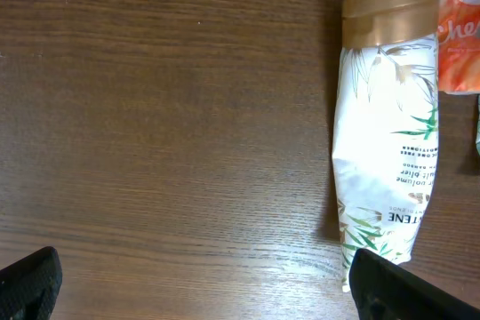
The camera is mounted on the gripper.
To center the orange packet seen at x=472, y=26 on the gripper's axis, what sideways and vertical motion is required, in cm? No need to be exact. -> Right 18 cm and up 7 cm.
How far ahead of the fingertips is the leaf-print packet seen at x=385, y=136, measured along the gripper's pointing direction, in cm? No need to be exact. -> 10 cm.
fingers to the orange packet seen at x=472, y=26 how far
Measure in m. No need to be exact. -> 0.23 m.
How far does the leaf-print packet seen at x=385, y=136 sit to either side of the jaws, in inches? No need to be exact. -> Right 5 in.
